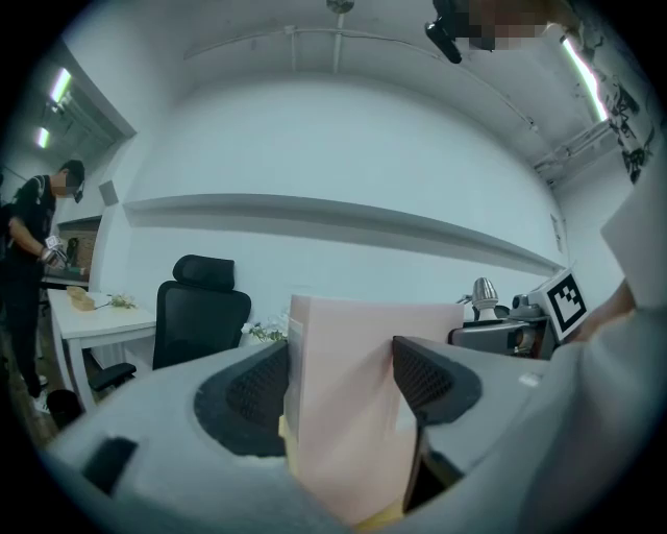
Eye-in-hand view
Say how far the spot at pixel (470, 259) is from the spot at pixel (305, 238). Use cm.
About 113.7 centimeters
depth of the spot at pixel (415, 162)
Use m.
About 0.819 meters
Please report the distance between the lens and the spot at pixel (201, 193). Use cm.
About 66.5 centimeters
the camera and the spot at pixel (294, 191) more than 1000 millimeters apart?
No
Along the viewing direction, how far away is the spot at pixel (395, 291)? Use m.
About 0.849 meters
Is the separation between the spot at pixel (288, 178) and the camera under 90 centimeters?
Yes
